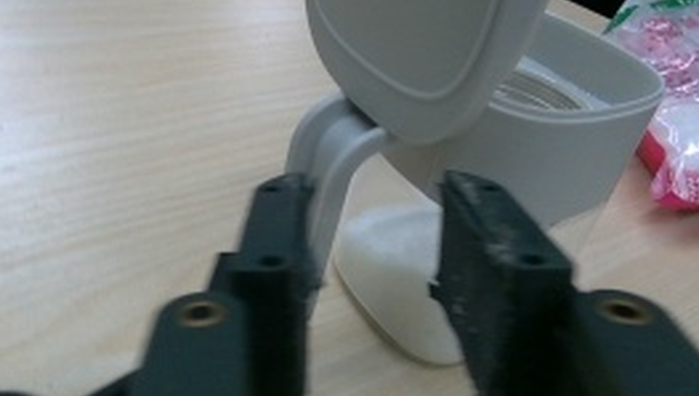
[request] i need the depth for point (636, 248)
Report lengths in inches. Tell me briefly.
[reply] The distance from the camera to point (636, 248) is 10.9 inches.
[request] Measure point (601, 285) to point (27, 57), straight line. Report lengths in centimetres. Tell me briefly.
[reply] The vector from point (601, 285) to point (27, 57) has a length of 33.0 centimetres.
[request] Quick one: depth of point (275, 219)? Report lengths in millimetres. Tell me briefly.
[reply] The camera is separated from point (275, 219) by 91 millimetres.
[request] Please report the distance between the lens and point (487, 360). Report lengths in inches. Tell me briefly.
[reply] Relative to the camera, point (487, 360) sits at a depth of 3.2 inches.
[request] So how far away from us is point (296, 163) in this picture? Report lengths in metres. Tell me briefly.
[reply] Point (296, 163) sits 0.159 metres from the camera.
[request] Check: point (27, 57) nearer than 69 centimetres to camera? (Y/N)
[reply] Y
